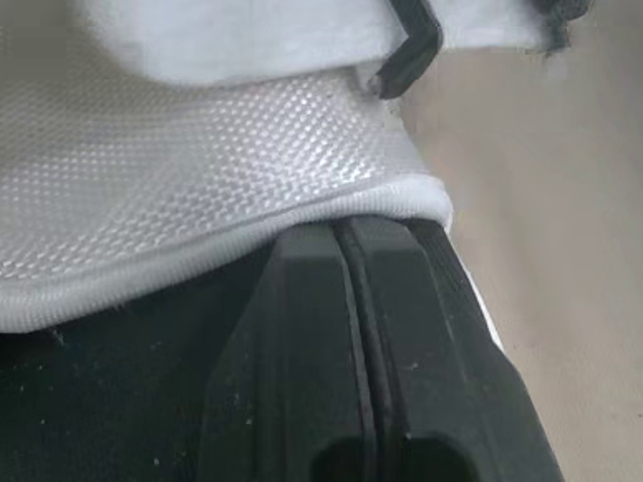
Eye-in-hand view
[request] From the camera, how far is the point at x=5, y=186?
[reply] 0.088 m
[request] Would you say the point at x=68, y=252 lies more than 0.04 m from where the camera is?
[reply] Yes
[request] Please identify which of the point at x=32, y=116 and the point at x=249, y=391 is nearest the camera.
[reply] The point at x=249, y=391
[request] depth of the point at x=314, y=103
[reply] 0.089 m
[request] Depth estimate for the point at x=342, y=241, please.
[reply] 0.077 m
